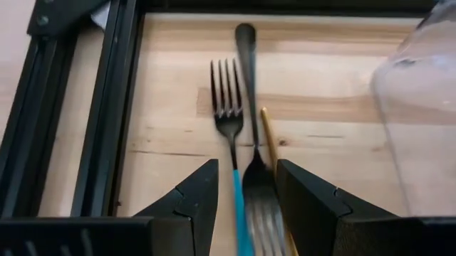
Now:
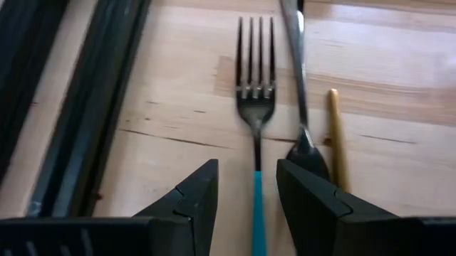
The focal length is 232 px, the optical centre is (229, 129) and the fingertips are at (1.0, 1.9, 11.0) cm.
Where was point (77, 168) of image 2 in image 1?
[103, 183]
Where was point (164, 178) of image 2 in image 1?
[166, 186]
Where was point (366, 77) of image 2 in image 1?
[304, 92]
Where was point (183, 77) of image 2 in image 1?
[172, 106]
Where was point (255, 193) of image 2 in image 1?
[235, 190]
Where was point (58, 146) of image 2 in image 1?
[87, 169]
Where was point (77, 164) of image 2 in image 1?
[102, 181]
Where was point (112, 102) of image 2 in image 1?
[121, 131]
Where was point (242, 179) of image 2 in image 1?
[225, 180]
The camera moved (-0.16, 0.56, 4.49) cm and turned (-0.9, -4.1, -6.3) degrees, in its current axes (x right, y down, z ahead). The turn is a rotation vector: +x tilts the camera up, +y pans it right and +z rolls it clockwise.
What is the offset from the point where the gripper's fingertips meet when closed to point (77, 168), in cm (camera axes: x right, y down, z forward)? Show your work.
Match in image 1: (103, 183)
Lens distortion: small
Corrected for the turn = (103, 183) rotated by (0.9, 4.1, 6.3) degrees = (119, 165)
Parallax in x = 119 - 77 = 42 px
Pixels from centre = 119 - 229 = -110 px
Depth = (focal length * move right - pixels from centre * move ahead) / parallax = (232 * (-0.16) - (-110) * 4.49) / 42 = (-37.12 - (-493.9)) / 42 = 456.78 / 42 = 10.9 cm
Right of the camera ≈ -7.3 cm
Down from the camera ≈ 1.8 cm
From the fingertips = (right, down, depth) - fingertips = (-7.3, 1.8, 10.9) - (1.0, 1.9, 11.0) = (-8.3, -0.1, -0.1) cm
Is that point where the fingertips would close? no
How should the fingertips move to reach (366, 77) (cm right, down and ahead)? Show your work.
Match in image 1: (304, 92)
Lens distortion: small
Corrected for the turn = (304, 92) rotated by (0.9, 4.1, 6.3) degrees = (327, 97)
Parallax in x = 327 - 366 = -39 px
Pixels from centre = 327 - 229 = 98 px
Depth = (focal length * move right - pixels from centre * move ahead) / parallax = (232 * (-0.16) - 98 * 4.49) / (-39) = (-37.12 - 440.02) / (-39) = -477.14 / (-39) = 12.2 cm
Right of the camera = (x - centre x) * depth / focal length = (366 - 229) * 12.2 / 232 = 7.2 cm
Down from the camera = (y - centre y) * depth / focal length = (77 - 129) * 12.2 / 232 = -2.7 cm
From the fingertips = (right, down, depth) - fingertips = (7.2, -2.7, 12.2) - (1.0, 1.9, 11.0) = (6.2, -4.6, 1.2) cm
Is that point where the fingertips would close? no
